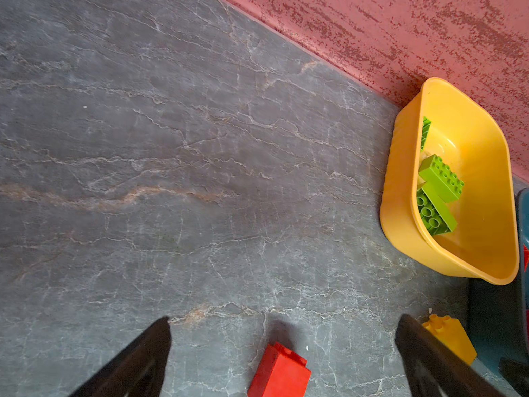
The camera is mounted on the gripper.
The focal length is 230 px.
Does a rightward nudge carry the green brick at column 436, row 173 away from the centre or toward the centre of the image? Answer: away from the centre
Scanning sideways across the image, starting from which edge, left or right, would the yellow tub at column 477, row 251 turn up later? Answer: left
